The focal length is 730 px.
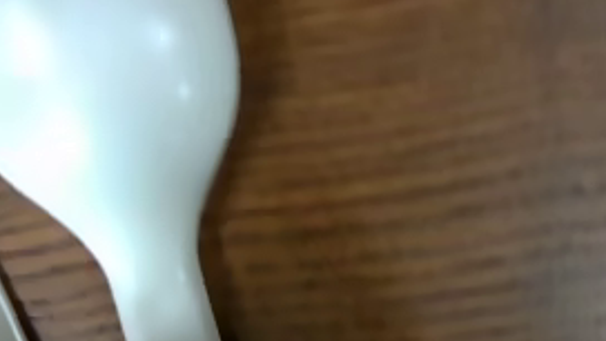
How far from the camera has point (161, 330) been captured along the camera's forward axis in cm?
9.5

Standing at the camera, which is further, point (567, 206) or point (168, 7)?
point (567, 206)

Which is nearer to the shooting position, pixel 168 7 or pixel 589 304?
pixel 168 7

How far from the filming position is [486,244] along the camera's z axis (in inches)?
4.01

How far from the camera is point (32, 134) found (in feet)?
0.27

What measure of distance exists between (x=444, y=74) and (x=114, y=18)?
0.138 feet

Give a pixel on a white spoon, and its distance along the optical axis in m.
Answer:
(88, 74), 0.080 m

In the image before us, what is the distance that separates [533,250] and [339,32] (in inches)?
1.64

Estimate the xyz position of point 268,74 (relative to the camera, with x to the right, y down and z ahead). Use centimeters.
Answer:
(-0.4, -1.2, 9.3)

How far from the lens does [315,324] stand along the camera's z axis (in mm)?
104

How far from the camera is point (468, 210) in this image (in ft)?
0.33

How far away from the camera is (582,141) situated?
0.322 ft

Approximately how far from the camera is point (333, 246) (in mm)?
100

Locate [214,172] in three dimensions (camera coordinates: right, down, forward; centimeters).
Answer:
(-1.2, 0.0, 9.6)

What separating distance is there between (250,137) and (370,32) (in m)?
0.02

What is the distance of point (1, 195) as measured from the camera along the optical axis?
0.10 meters
